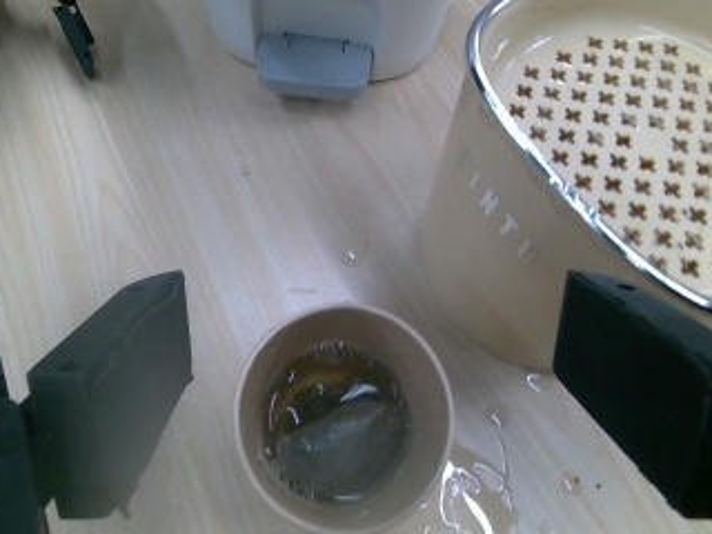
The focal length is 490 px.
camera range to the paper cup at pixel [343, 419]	193 mm
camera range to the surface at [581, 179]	182 mm
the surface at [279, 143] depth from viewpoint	298 mm
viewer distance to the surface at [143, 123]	293 mm
